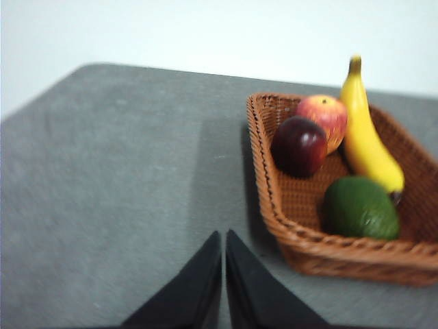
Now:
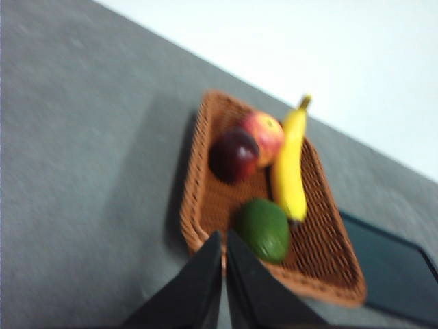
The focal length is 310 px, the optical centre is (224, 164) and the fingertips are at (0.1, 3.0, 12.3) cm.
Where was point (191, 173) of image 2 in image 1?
[259, 171]
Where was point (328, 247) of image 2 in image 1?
out of view
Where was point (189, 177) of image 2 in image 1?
[258, 175]
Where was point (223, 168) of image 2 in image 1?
[292, 163]
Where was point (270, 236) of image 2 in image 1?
[373, 212]
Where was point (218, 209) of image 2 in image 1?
[302, 206]
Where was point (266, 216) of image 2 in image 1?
[358, 192]
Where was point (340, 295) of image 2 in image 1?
out of view
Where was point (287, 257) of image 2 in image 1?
[401, 231]
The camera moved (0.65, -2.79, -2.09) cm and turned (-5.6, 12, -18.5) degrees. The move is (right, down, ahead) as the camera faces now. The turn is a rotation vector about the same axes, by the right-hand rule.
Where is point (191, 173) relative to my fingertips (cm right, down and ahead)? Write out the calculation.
In image 1: (259, 171)
Lens distortion: small
With the camera's turn undone = (259, 171) rotated by (5.6, -12, 18.5) degrees = (196, 141)
Shift in y = 141 - 173 = -32 px
Pixels from centre = 141 - 164 = -23 px
Depth = (focal length * move down - pixels from centre * move ahead) / shift = (310 * (-2.79) - (-23) * (-2.09)) / (-32) = (-864.9 - 48.07) / (-32) = -912.97 / (-32) = 28.5 cm
Right of the camera = (x - centre x) * depth / focal length = (191 - 224) * 28.5 / 310 = -3.0 cm
Down from the camera = (y - centre y) * depth / focal length = (173 - 164) * 28.5 / 310 = 0.8 cm
From the fingertips = (right, down, depth) - fingertips = (-3.0, 0.8, 28.5) - (0.1, 3.0, 12.3) = (-3.1, -2.2, 16.2) cm
Would closing now pinch that exact spot? no
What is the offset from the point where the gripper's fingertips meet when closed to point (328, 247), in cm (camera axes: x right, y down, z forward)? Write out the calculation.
In image 1: out of view, so can't triangulate
Estimated depth ~ 34.7 cm
Right of the camera ~ 11.6 cm
Down from the camera ~ 9.1 cm
From the fingertips = (right, down, depth) - fingertips = (11.6, 9.1, 34.7) - (0.1, 3.0, 12.3) = (11.5, 6.1, 22.4) cm
Would closing now pinch that exact spot? no
